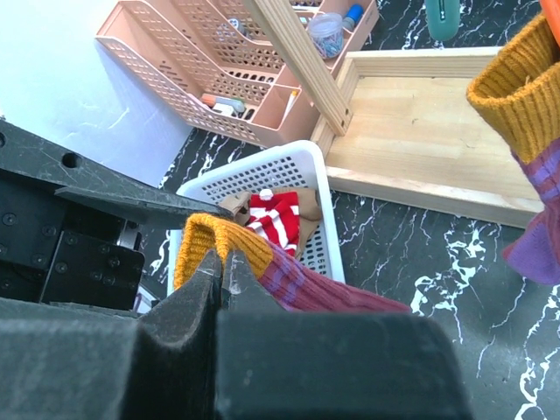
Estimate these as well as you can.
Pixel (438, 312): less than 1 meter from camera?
yes
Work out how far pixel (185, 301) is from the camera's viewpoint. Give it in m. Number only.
0.089
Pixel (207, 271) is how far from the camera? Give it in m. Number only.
0.112
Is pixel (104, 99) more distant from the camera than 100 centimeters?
no
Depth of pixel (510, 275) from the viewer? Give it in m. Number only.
0.483
